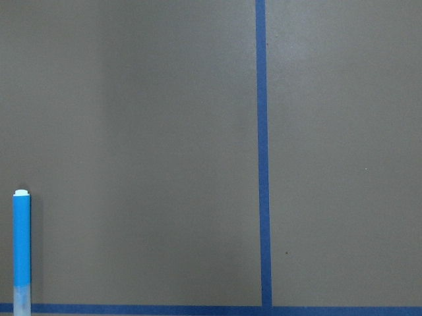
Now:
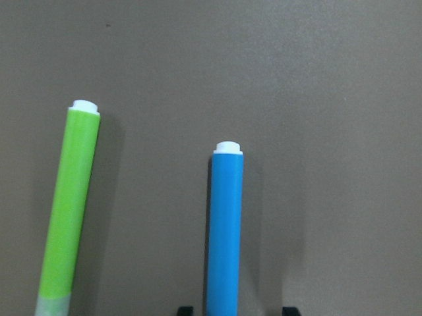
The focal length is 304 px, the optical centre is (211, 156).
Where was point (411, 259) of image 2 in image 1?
[117, 241]
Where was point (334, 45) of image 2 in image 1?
[75, 135]
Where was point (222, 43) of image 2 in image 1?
[21, 140]
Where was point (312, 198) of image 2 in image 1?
[67, 214]
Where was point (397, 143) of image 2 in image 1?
[108, 182]
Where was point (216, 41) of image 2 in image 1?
[18, 139]
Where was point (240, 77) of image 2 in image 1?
[30, 156]
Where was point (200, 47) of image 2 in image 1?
[11, 143]
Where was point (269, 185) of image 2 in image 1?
[46, 209]
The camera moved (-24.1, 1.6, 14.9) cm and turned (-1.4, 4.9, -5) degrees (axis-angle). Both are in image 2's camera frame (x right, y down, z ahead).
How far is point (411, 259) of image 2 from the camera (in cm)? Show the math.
Same point in image 1: (117, 241)
Lens distortion: small
With the camera's turn undone = (117, 241) rotated by (1.4, -4.9, 5) degrees = (81, 226)
Shift in x = 81 - 411 = -330 px
Pixels from centre = 81 - 211 = -130 px
Depth = (focal length · move right - pixels from centre · move ahead) / shift = (304 · (-24.1) - (-130) · 14.9) / (-330) = (-7326.4 - (-1937)) / (-330) = -5389.4 / (-330) = 16.3 cm
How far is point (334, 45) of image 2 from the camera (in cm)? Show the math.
Same point in image 1: (75, 135)
Lens distortion: small
With the camera's turn undone = (75, 135) rotated by (1.4, -4.9, 5) degrees = (45, 113)
Shift in x = 45 - 334 = -289 px
Pixels from centre = 45 - 211 = -166 px
Depth = (focal length · move right - pixels from centre · move ahead) / shift = (304 · (-24.1) - (-166) · 14.9) / (-289) = (-7326.4 - (-2473.4)) / (-289) = -4853 / (-289) = 16.8 cm
